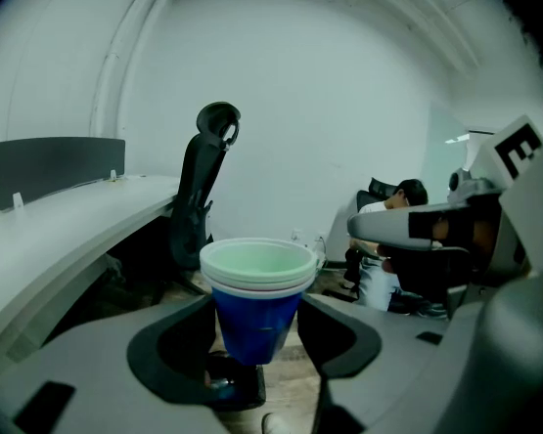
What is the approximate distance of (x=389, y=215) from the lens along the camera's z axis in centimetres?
10.1

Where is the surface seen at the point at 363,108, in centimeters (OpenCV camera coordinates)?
(83.3, -97.6, 106.0)

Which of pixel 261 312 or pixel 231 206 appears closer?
pixel 261 312

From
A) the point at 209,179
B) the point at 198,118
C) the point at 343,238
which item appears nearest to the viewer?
the point at 198,118

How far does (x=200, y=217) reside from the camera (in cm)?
69.4

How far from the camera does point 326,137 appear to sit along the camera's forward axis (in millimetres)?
1116

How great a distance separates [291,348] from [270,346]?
0.932 metres

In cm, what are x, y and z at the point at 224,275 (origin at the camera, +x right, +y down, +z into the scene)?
(-2.1, 2.6, 6.1)

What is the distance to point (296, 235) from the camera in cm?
137.5

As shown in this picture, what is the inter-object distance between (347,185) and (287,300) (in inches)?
57.26

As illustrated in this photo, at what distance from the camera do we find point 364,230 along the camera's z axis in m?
0.121

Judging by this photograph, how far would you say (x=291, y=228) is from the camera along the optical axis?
134.3cm

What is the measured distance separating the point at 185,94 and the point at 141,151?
1.770 feet

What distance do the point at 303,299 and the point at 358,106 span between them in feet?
5.260

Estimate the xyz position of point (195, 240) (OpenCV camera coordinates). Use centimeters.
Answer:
(-39.0, 12.1, 69.1)

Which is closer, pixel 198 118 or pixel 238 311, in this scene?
pixel 238 311

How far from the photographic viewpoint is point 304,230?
1373mm

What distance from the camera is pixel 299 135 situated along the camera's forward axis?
1.081m

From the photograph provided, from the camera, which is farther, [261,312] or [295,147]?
[295,147]

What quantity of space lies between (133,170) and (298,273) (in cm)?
140.4

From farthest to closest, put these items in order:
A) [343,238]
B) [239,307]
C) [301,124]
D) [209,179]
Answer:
[343,238] → [301,124] → [209,179] → [239,307]

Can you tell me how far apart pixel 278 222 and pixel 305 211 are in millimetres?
264

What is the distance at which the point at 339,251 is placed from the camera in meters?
1.540
